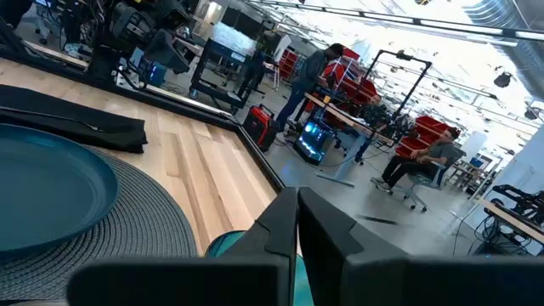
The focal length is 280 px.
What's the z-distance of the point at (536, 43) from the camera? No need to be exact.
124 inches.
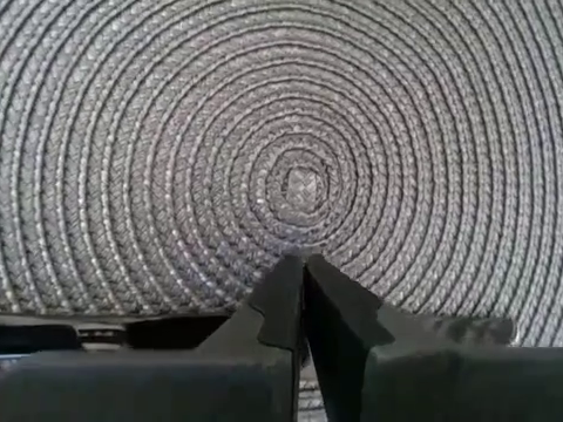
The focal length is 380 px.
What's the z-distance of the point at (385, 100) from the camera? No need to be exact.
5 inches.
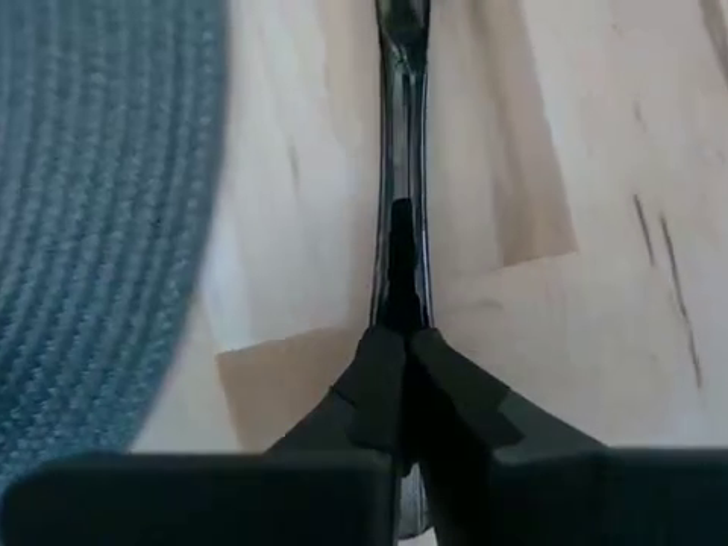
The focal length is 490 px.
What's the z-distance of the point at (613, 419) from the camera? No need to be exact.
4 inches.
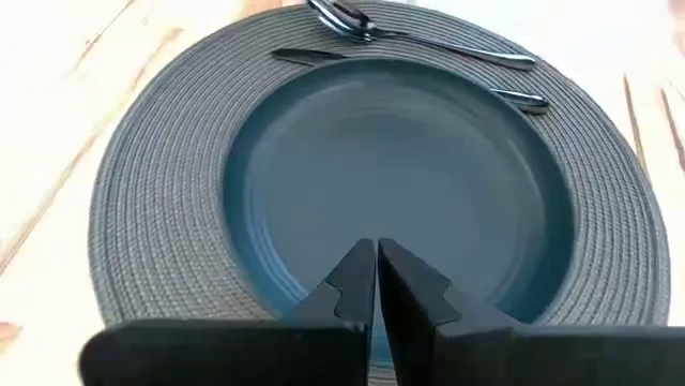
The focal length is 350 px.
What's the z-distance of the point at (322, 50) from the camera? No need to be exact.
12 inches.
